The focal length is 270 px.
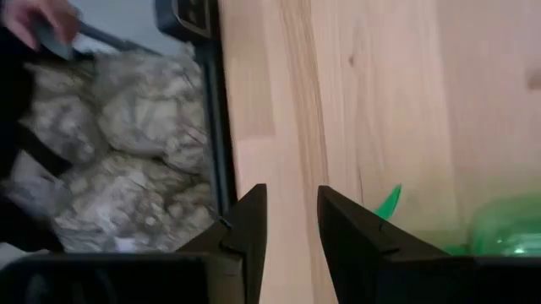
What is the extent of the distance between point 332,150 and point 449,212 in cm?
9.8

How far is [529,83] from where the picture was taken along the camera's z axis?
0.18 m

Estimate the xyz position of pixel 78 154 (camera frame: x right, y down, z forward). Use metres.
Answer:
(-0.368, 0.008, 0.525)

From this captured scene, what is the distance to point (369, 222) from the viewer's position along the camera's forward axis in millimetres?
73

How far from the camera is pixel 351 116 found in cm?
22.9

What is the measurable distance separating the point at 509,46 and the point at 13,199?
721 mm

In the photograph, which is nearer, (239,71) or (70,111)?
(239,71)

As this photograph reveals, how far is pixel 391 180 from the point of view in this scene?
0.715 feet

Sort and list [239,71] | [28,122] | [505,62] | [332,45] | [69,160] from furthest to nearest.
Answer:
[69,160]
[28,122]
[239,71]
[332,45]
[505,62]

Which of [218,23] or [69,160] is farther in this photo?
[69,160]

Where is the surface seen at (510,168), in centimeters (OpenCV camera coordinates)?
(16.7, 1.2, 18.7)

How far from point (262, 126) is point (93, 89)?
1.487 ft

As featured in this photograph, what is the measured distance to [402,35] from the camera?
0.21 meters

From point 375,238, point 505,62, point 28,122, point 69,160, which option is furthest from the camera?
point 69,160

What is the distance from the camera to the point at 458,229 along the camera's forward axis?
7.89 inches

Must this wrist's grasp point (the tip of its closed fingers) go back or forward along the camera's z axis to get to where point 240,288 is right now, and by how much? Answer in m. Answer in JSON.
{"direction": "back", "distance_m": 0.051}

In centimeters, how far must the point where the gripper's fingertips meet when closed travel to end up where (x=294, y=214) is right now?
14.9

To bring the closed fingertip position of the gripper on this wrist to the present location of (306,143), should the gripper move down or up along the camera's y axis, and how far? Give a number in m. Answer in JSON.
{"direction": "up", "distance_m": 0.026}

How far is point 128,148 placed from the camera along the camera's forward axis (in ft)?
1.77

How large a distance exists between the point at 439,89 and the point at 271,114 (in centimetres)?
13.7

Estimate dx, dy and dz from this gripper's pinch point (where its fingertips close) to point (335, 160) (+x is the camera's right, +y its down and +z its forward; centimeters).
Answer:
(4.7, -1.1, 12.6)

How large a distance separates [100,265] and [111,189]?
1.852 ft

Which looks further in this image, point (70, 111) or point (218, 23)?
point (70, 111)

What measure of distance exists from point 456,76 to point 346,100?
0.260ft

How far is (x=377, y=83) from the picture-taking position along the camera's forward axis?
21.9 centimetres

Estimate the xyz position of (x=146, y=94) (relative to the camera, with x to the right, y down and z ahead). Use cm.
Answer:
(-22.6, -10.5, 50.6)

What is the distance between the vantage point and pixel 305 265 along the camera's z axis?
0.25 metres
